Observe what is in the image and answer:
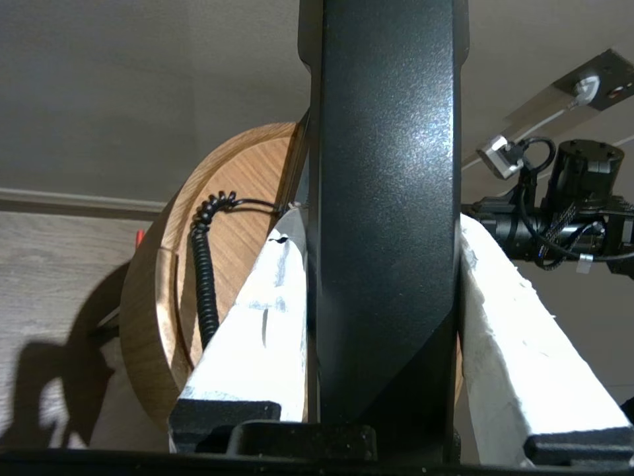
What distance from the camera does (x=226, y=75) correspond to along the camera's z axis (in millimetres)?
519

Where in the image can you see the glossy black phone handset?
(384,198)

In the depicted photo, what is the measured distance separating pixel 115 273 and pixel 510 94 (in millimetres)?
775

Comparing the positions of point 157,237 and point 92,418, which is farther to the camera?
point 92,418

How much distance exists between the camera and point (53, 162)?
64.5 centimetres

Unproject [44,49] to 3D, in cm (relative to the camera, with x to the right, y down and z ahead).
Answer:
(-26.7, -18.5, 43.5)

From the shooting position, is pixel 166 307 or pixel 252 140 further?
pixel 252 140

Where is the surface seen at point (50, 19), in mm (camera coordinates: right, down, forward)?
(-242, -199, 403)

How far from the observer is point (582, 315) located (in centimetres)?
90.6

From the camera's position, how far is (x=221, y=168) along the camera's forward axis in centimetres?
44.4

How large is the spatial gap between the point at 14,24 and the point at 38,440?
2.052ft

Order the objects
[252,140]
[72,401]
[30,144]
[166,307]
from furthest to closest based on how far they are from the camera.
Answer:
[72,401] > [30,144] > [252,140] > [166,307]

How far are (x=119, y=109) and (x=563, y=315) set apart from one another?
957 millimetres

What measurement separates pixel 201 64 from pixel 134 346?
31.4cm

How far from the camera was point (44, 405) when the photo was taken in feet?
2.374

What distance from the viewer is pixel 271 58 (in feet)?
1.657

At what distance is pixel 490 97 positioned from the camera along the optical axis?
2.252 ft

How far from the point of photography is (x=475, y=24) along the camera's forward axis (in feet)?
1.691
